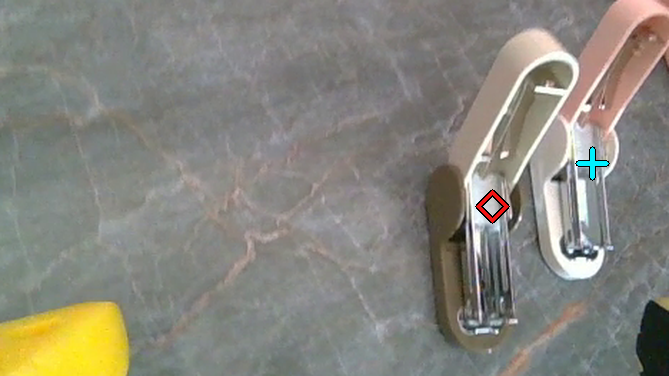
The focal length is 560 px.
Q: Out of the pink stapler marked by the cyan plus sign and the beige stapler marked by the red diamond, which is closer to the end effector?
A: the beige stapler
